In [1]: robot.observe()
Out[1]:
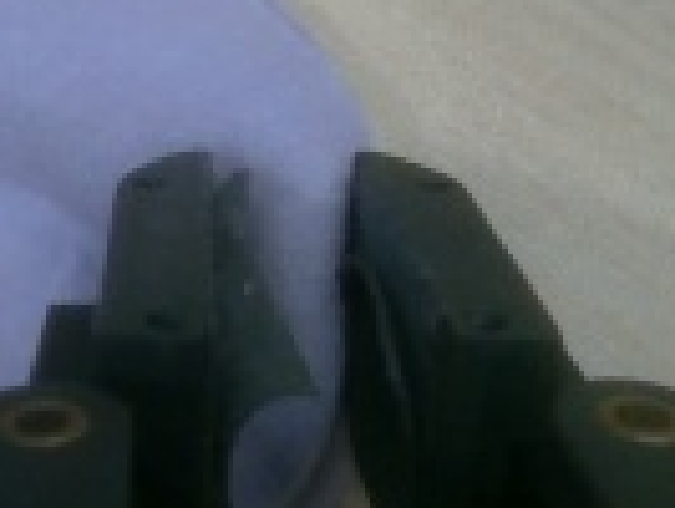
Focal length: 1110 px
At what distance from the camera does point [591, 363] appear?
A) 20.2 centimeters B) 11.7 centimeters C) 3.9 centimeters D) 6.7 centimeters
B
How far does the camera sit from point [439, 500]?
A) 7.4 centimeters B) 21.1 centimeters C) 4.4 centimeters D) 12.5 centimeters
A
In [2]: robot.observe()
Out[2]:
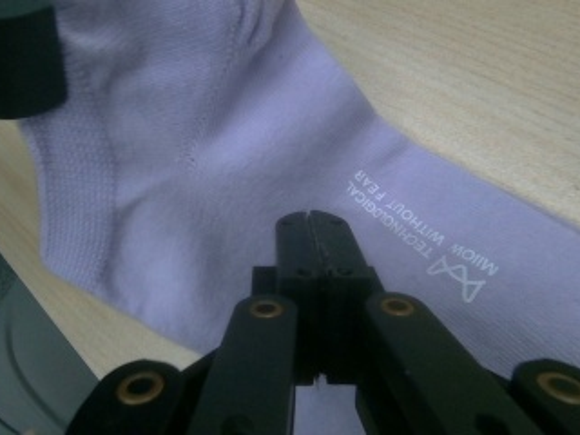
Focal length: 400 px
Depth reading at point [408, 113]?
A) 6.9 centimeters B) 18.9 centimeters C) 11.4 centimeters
C
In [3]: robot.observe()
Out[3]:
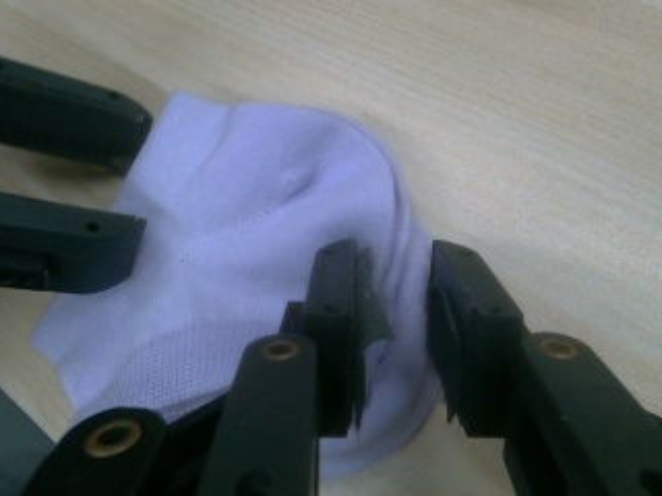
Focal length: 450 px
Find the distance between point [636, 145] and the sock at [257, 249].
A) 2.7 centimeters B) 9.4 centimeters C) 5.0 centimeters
B
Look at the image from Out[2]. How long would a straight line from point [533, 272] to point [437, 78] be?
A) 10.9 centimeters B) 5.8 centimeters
B
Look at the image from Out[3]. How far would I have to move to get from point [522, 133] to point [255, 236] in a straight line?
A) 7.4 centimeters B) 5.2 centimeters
A
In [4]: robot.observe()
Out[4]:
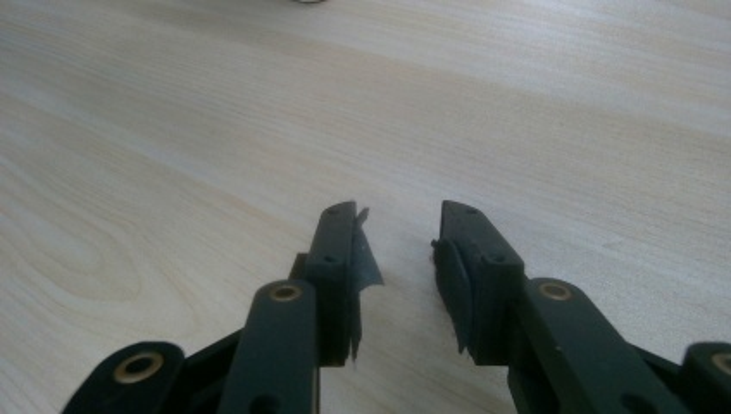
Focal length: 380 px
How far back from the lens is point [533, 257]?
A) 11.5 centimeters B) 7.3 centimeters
A
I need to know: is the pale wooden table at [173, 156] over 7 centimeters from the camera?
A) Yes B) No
A
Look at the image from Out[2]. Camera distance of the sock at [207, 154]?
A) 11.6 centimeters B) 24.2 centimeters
A
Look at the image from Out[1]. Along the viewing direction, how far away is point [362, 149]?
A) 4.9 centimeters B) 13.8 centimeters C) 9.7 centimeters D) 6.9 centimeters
C
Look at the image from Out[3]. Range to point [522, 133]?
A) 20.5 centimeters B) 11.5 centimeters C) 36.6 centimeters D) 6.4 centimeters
B
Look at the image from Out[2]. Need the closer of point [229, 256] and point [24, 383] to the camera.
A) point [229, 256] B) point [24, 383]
A
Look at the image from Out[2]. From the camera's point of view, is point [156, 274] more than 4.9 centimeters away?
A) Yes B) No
A
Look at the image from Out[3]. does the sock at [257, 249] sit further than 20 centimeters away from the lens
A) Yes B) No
B
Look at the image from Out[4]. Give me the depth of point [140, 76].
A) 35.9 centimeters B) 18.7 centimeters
B
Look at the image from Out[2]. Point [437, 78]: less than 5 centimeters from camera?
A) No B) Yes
A
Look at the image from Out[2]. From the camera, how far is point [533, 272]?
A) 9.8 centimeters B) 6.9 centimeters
A
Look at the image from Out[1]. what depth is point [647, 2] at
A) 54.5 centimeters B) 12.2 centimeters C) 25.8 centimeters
B
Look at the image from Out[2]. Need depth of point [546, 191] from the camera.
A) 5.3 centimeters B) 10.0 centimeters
B
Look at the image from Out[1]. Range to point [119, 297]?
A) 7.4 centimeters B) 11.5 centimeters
A
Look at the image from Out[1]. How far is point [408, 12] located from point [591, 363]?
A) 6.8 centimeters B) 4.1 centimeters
B
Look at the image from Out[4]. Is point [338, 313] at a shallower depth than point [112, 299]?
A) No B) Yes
B
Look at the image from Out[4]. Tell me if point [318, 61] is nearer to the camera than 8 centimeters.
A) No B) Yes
A
